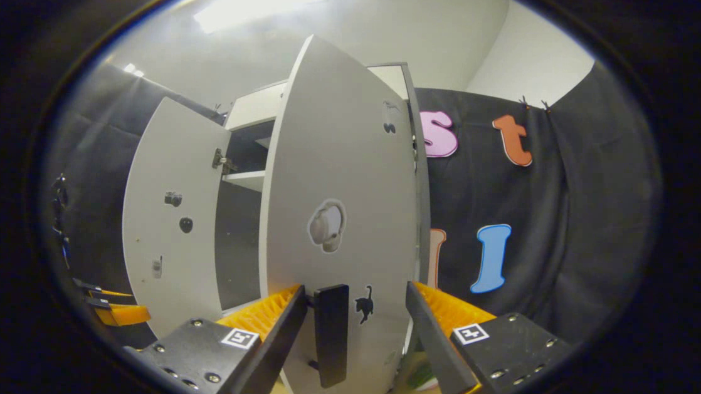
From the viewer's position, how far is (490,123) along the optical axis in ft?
2.08

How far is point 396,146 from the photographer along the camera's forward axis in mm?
285

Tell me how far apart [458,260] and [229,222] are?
73.0 centimetres

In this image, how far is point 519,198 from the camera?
22.34 inches

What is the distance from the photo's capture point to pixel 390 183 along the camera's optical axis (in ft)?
0.86

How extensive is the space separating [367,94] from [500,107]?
818mm

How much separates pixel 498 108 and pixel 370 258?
932 mm

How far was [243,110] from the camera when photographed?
44.7 centimetres

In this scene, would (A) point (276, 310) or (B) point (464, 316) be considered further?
(A) point (276, 310)

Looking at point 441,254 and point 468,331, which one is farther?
point 441,254

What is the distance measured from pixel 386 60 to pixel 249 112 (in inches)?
59.89

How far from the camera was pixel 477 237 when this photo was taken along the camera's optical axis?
1.910 ft

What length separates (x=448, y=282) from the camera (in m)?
0.57

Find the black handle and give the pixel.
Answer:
[331,332]

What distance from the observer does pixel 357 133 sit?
223 millimetres

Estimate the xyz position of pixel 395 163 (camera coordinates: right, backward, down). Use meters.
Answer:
(0.065, -0.278, -0.055)

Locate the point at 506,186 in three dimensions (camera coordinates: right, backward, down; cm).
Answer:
(57.9, -58.6, -5.0)

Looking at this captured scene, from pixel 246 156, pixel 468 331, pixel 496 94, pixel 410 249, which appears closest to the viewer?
pixel 468 331
